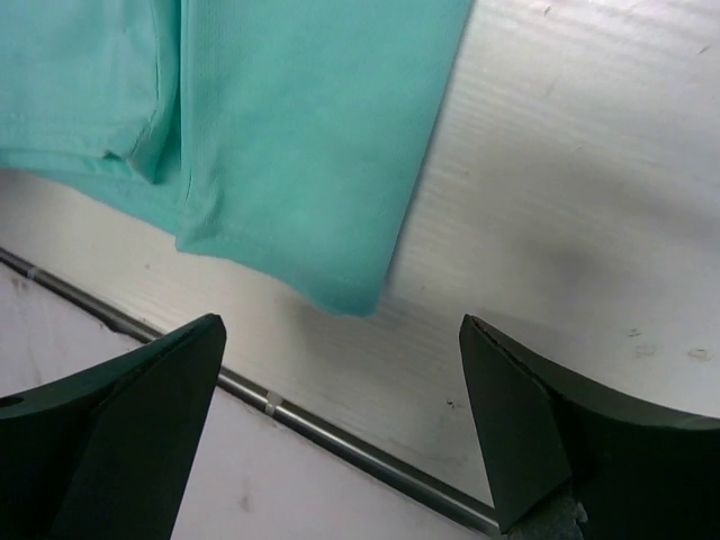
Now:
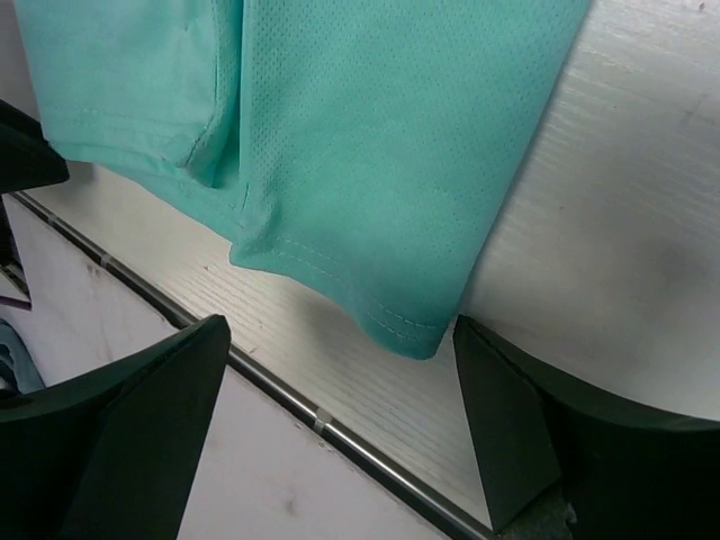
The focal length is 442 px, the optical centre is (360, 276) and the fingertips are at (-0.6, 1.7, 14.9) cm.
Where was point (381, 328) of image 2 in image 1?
[324, 293]
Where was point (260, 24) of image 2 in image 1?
[198, 25]
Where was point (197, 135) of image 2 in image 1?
[141, 128]
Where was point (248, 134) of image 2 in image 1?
[190, 126]
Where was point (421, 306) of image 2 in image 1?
[357, 269]
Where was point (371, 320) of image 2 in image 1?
[315, 288]
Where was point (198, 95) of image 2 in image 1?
[139, 92]
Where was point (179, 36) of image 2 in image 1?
[116, 40]
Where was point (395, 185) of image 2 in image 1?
[327, 163]
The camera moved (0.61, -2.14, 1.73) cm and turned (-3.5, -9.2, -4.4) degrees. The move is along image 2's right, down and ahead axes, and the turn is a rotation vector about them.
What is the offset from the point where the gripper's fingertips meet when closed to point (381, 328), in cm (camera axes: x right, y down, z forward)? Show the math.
Match in image 1: (324, 293)
Lens distortion: small
Without the rotation = (324, 293) rotated by (3.5, 9.2, 4.4) degrees = (395, 266)
Shift in y = 266 - 328 = -62 px
Pixels from centre = 266 - 276 = -10 px
Depth = (focal length × move down - pixels from centre × move ahead) / shift = (442 × (-2.14) - (-10) × 1.73) / (-62) = (-945.88 - (-17.3)) / (-62) = -928.58 / (-62) = 15.0 cm
Right of the camera = (x - centre x) × depth / focal length = (381 - 360) × 15.0 / 442 = 0.7 cm
Down from the camera = (y - centre y) × depth / focal length = (328 - 276) × 15.0 / 442 = 1.8 cm
Offset = (right, down, depth) - fingertips = (0.7, 1.8, 15.0) - (-0.6, 1.7, 14.9) = (1.3, 0.1, 0.1) cm
Between the fingers? yes
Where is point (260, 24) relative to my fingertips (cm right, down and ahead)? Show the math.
Match in image 1: (198, 25)
Lens distortion: small
Without the rotation = (198, 25) rotated by (3.5, 9.2, 4.4) degrees = (290, -10)
Shift in y = -10 - 24 = -34 px
Pixels from centre = -10 - 276 = -286 px
Depth = (focal length × move down - pixels from centre × move ahead) / shift = (442 × (-2.14) - (-286) × 1.73) / (-34) = (-945.88 - (-494.78)) / (-34) = -451.1 / (-34) = 13.3 cm
Right of the camera = (x - centre x) × depth / focal length = (260 - 360) × 13.3 / 442 = -3.0 cm
Down from the camera = (y - centre y) × depth / focal length = (24 - 276) × 13.3 / 442 = -7.6 cm
Offset = (right, down, depth) - fingertips = (-3.0, -7.6, 13.3) - (-0.6, 1.7, 14.9) = (-2.4, -9.3, -1.6) cm
Between the fingers? no
